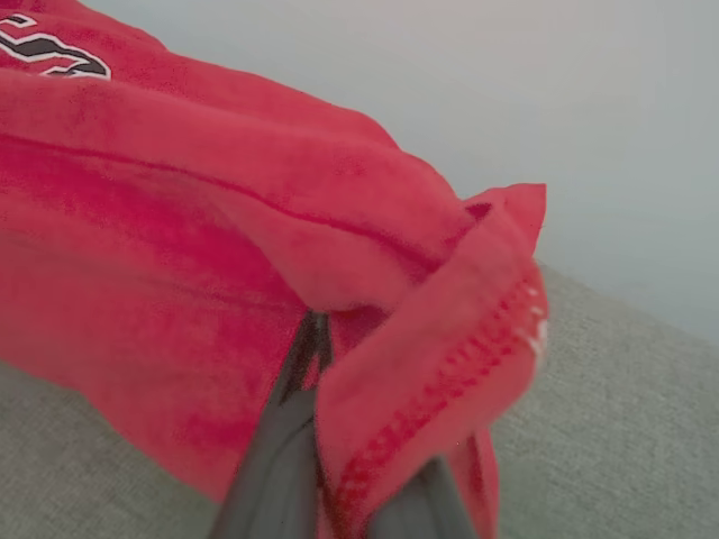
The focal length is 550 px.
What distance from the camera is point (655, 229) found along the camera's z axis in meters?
0.380

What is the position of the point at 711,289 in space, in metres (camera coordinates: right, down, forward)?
(0.245, 0.013, 0.401)

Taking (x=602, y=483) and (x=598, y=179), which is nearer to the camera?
(x=602, y=483)

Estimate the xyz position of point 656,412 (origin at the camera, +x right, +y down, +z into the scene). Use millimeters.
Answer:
(119, 57, 235)

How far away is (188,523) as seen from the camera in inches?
6.75

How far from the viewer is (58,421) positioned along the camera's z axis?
0.180 metres

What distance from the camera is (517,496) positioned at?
200mm

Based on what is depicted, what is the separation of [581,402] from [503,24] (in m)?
0.206

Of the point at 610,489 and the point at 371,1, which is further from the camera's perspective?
the point at 371,1

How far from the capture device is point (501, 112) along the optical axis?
13.90 inches

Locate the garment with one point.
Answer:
(61, 186)

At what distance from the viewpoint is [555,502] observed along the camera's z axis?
20.2cm

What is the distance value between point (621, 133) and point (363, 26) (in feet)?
0.554

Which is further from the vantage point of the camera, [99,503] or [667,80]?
[667,80]

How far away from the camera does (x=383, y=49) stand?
1.140 ft

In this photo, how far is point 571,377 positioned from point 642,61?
0.180 meters

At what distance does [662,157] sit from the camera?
1.108 feet

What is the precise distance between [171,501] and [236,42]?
316 millimetres
